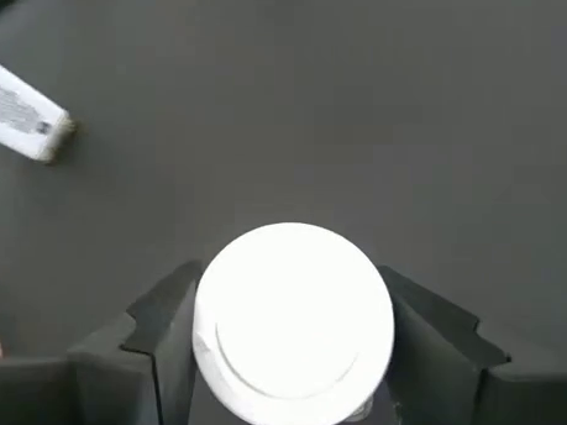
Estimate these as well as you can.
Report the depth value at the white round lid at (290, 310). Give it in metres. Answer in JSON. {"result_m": 0.089}
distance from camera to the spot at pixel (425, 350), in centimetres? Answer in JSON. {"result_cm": 7.7}
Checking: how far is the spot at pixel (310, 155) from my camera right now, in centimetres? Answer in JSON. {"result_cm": 23.4}
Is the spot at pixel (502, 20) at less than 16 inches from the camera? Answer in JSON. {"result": true}
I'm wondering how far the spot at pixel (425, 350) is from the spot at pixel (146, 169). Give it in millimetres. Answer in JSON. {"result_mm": 224}
